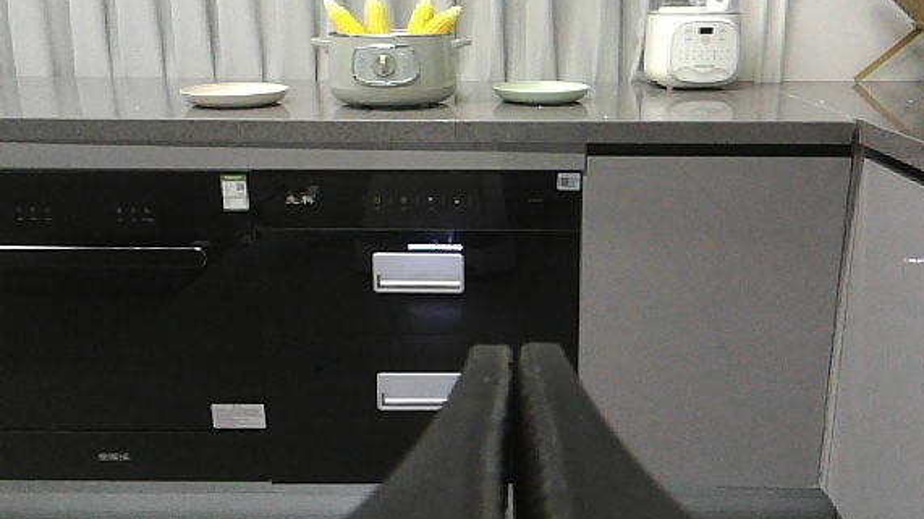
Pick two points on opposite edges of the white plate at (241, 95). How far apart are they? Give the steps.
Real size ≈ 17.6 cm
Opposite edges: (185, 95), (283, 95)
Size in the image = 283 − 185 = 98 px
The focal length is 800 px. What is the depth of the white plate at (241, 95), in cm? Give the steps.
Distance from the camera = focal length × real size ÷ size in the image = 800 × 17.6 ÷ 98 = 143.7 cm
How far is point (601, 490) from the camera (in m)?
0.079
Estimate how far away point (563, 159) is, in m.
1.412
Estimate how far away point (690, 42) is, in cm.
177.1
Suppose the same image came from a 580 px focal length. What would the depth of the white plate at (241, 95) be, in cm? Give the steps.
Distance from the camera = focal length × real size ÷ size in the image = 580 × 17.6 ÷ 98 = 104.2 cm
